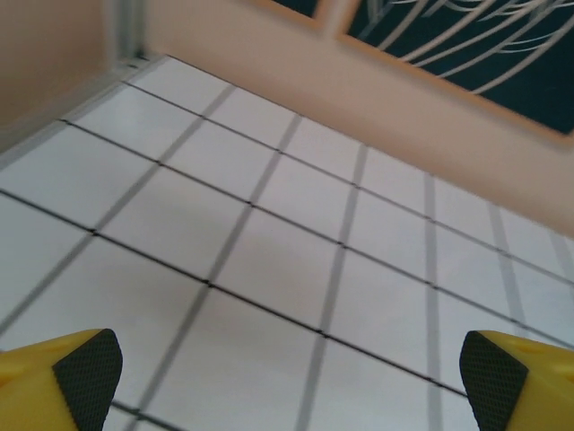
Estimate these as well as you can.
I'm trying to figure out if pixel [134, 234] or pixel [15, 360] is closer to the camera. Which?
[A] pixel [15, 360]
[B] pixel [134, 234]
A
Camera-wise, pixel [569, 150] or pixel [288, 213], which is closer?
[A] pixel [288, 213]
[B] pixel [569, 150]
A
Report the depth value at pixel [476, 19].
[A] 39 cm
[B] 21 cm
A
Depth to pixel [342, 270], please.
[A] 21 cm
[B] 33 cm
B
